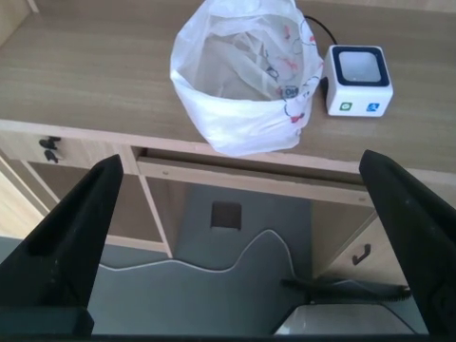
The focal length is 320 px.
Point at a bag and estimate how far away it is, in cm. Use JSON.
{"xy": [247, 62], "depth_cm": 59.2}
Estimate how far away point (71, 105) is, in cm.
54.4
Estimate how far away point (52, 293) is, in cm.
7.7
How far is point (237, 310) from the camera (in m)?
1.014
